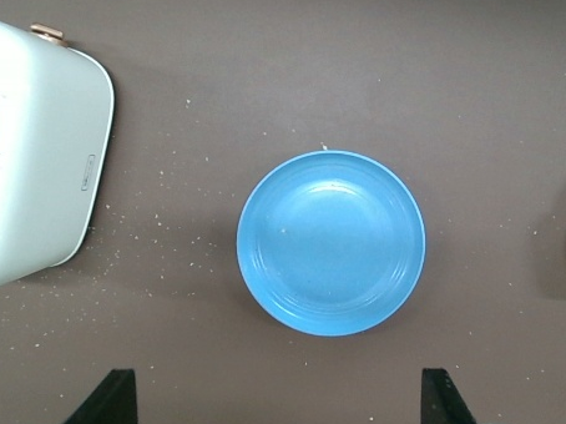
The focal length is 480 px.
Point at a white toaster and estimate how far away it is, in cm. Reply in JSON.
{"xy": [11, 106], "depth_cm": 35.9}
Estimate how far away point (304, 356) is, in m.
0.55
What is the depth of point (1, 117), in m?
0.36
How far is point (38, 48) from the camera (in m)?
0.38
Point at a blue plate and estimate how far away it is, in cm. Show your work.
Position in the image: (329, 231)
Edges: (237, 243), (424, 243)
Apparent size = 424 - 237 = 187 px
Real size ≈ 19.8 cm
Distance = focal length × real size / apparent size = 480 × 19.8 / 187 = 50.8 cm
